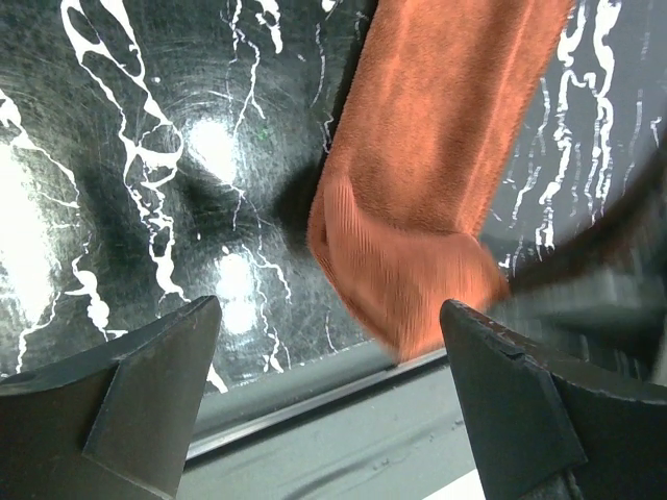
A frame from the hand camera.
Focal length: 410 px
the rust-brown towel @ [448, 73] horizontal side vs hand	right
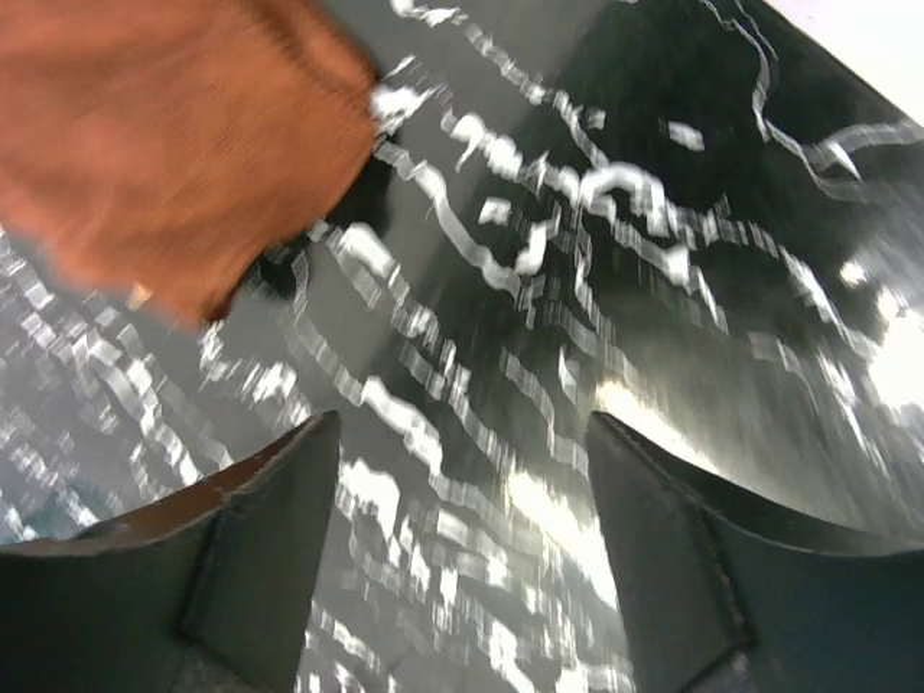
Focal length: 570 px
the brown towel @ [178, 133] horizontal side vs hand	left
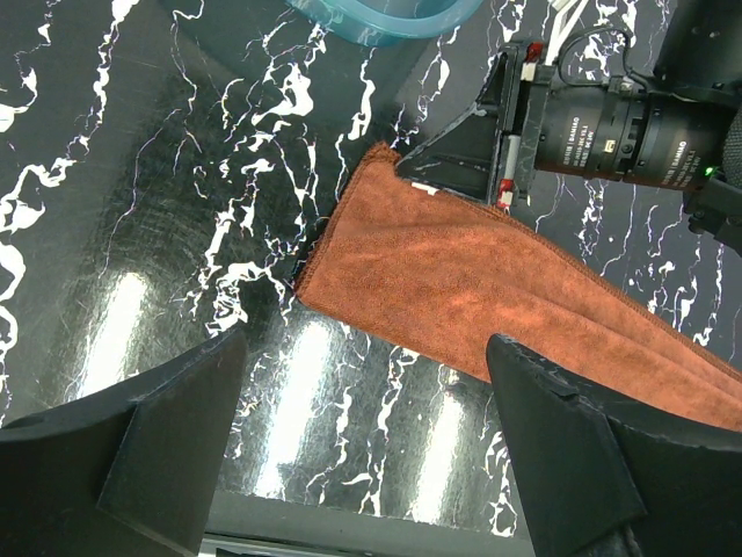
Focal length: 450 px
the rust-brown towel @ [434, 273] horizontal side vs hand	right
